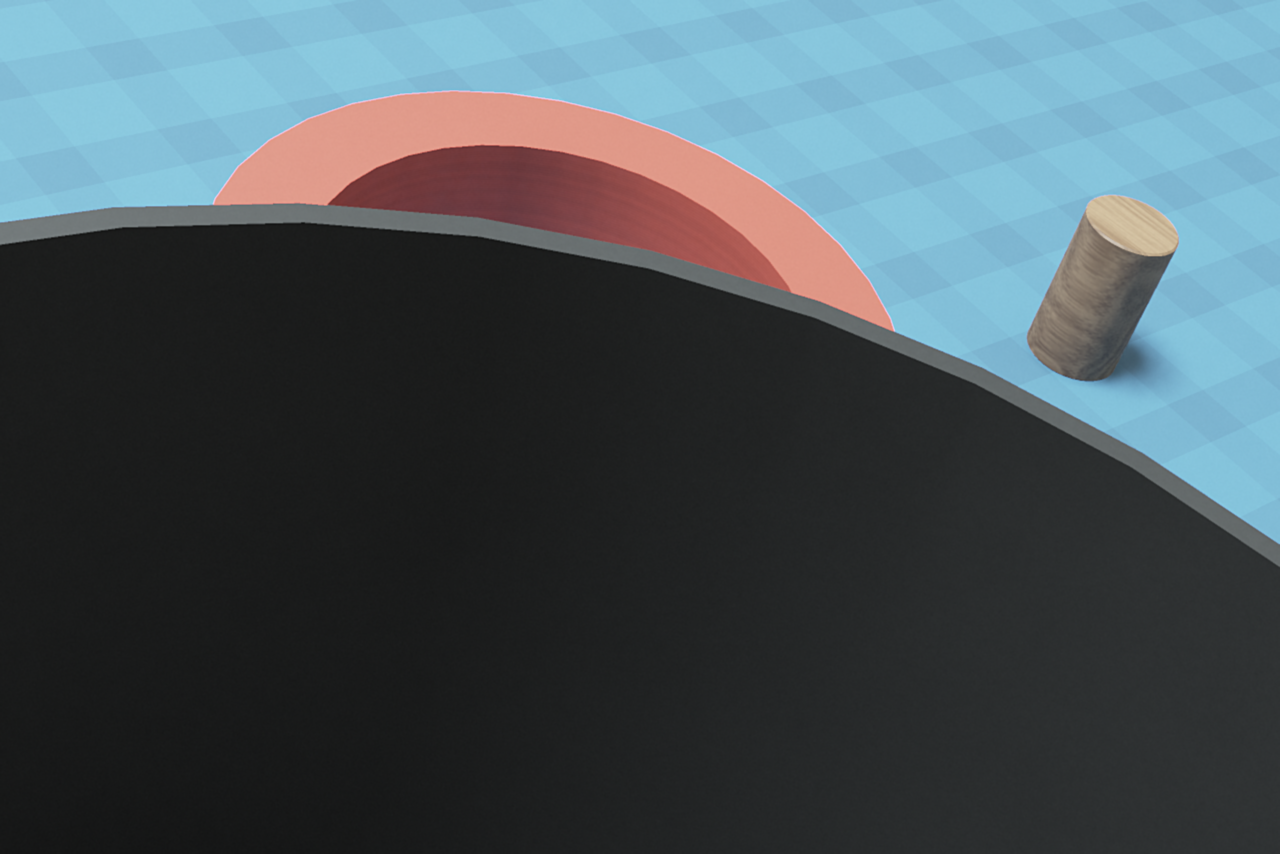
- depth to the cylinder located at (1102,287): 15.6 inches.
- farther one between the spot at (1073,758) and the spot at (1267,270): The spot at (1267,270).
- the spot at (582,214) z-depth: 13.7 inches.
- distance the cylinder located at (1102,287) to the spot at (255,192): 6.6 inches.
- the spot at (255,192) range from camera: 12.3 inches.
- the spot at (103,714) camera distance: 9.2 inches.
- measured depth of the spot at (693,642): 9.3 inches.
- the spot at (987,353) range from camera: 16.2 inches.
